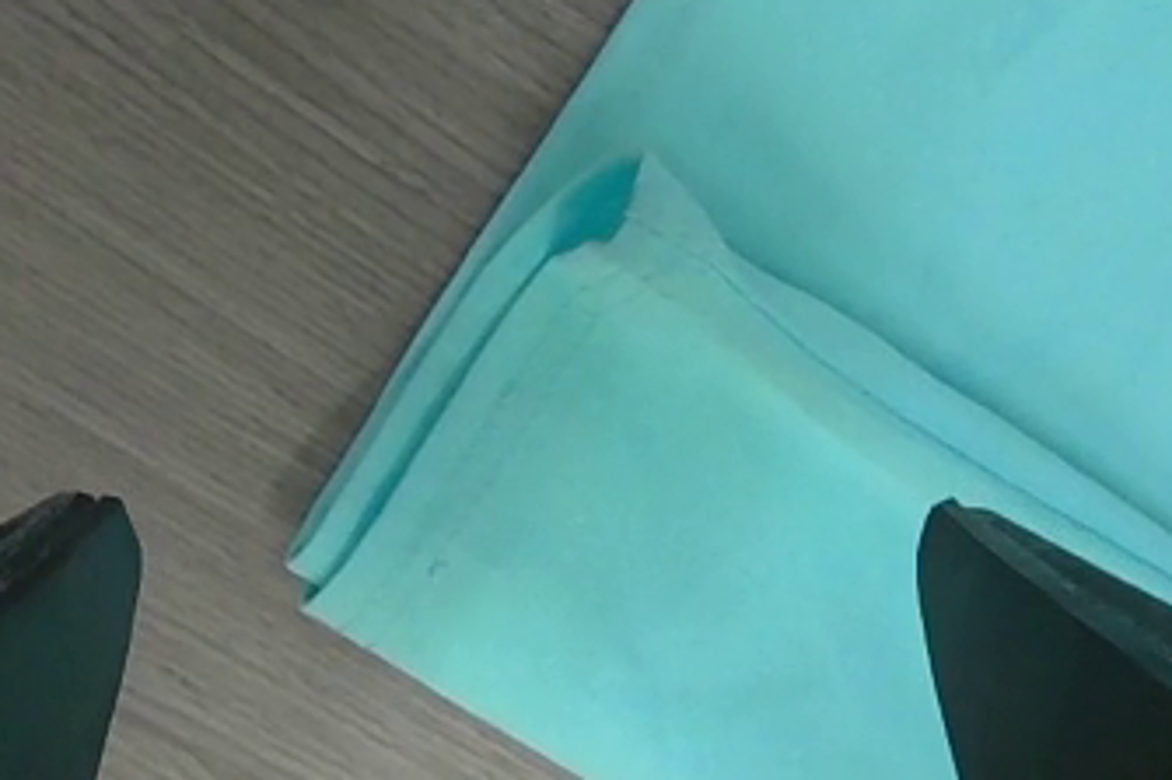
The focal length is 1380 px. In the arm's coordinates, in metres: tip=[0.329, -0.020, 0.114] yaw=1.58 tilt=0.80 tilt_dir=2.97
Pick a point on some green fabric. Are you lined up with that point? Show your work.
Green fabric: at (1124, 124)
Spot straight below the gripper: (435, 428)
Error right in the picture ~ 0.134 m
Error up in the picture ~ 0.054 m
Picture right, in the arm's axes = (cos(yaw), sin(yaw)) = (cos(1.58), sin(1.58)) = (-0.009, 1.000)
Picture up, in the arm's axes = (-sin(yaw), cos(yaw)) = (-1.000, -0.009)
Move = error right * picture right + error up * picture up = 0.134 * (-0.009, 1.000) + 0.054 * (-1.000, -0.009) = (-0.055, 0.134) m
Goal = tip + move = (0.329, -0.020) + (-0.055, 0.134) = (0.274, 0.114) m
Distance to move = sqrt((-0.055)**2 + 0.134**2) = 0.145 m
Lined up (within 0.02 m)? 0.145 >= 0.02, so no
